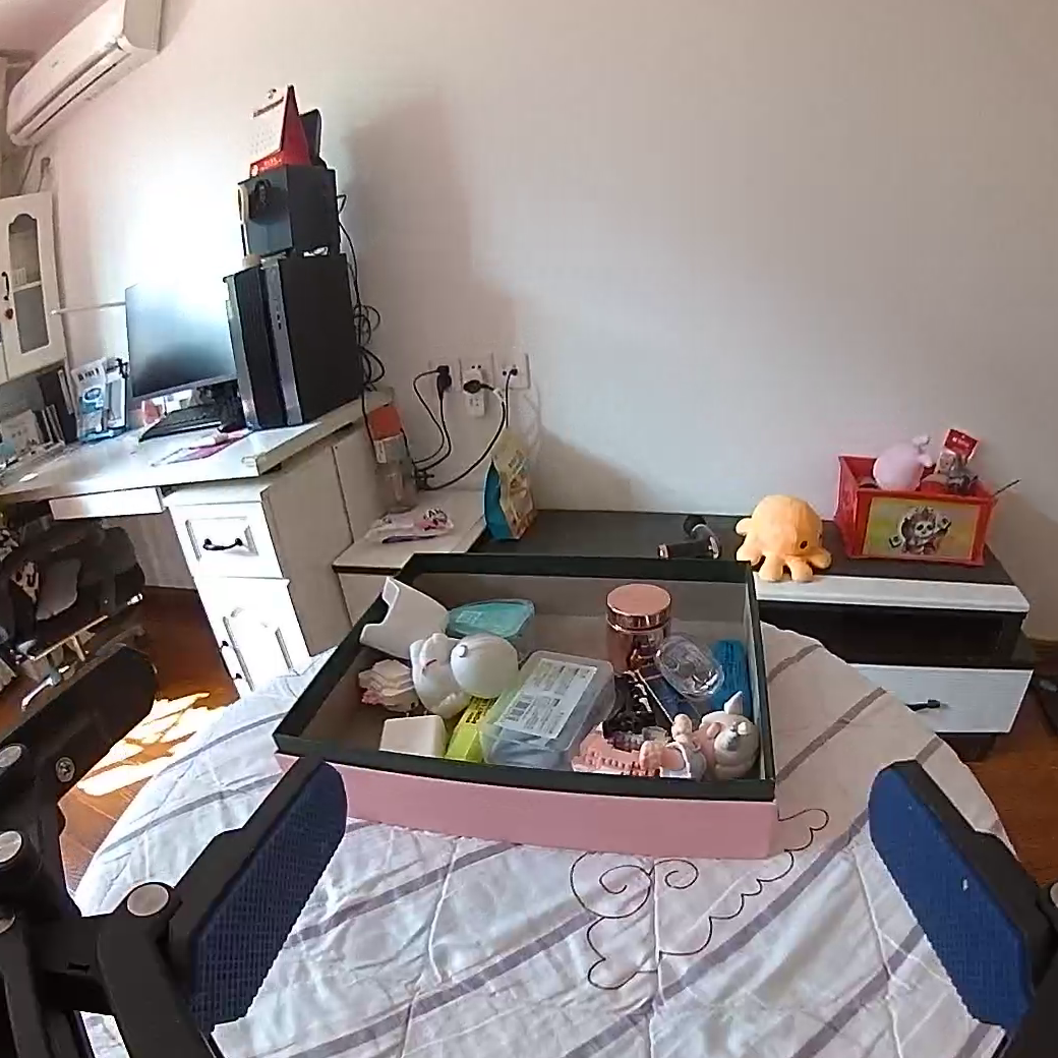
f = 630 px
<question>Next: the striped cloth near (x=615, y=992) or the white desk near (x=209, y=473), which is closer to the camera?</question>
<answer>the striped cloth</answer>
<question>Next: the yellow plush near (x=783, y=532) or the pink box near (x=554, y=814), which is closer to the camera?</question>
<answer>the pink box</answer>
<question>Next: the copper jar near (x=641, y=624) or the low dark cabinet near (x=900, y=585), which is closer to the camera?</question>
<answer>the copper jar</answer>
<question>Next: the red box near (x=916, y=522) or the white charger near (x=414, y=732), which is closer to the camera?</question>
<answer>the white charger</answer>
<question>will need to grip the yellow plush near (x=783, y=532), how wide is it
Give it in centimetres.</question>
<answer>around 17.5 cm</answer>
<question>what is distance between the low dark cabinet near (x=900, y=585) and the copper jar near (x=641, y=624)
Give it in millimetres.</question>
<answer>around 929 mm</answer>
